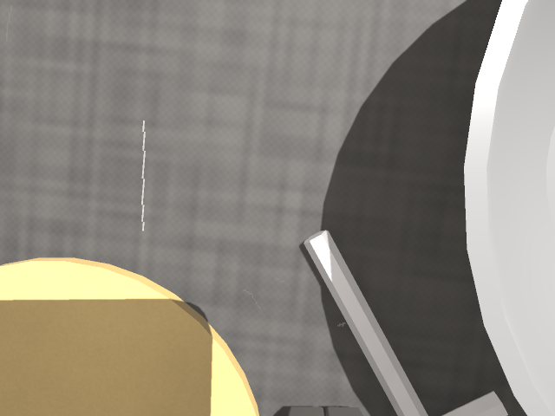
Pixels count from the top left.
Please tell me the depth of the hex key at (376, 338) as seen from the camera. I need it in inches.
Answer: 4.1
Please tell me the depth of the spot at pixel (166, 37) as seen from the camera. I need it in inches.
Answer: 4.2
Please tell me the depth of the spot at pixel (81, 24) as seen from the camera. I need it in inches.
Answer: 4.2
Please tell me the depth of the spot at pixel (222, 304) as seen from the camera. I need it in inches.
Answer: 4.4
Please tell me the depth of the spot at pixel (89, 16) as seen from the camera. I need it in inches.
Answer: 4.2
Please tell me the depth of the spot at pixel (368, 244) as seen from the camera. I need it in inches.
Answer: 4.3
